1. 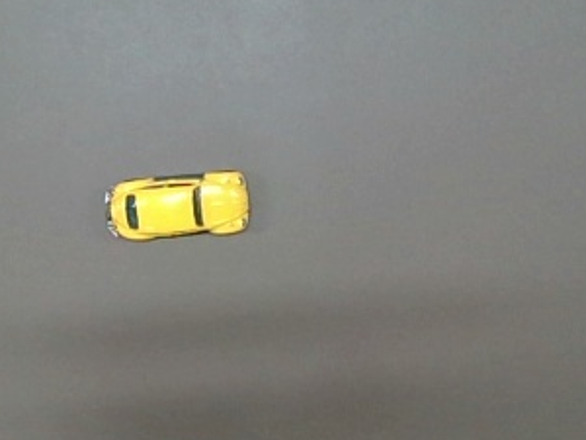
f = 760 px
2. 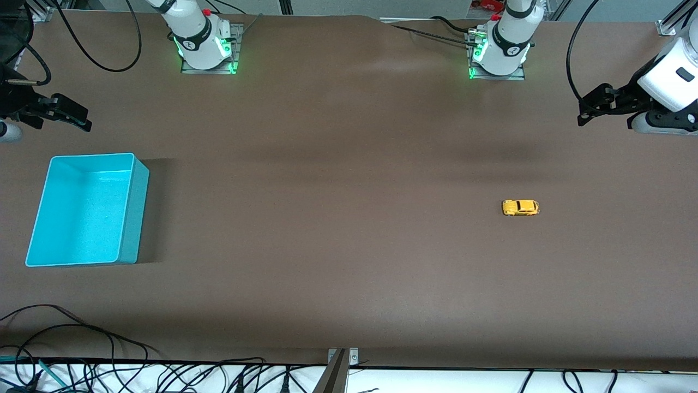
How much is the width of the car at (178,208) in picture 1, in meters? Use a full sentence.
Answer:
The true width of the car at (178,208) in picture 1 is 0.044 m.
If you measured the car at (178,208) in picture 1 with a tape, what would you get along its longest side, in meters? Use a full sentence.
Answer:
Taking its longest dimension, the car at (178,208) in picture 1 measures about 0.107 m.
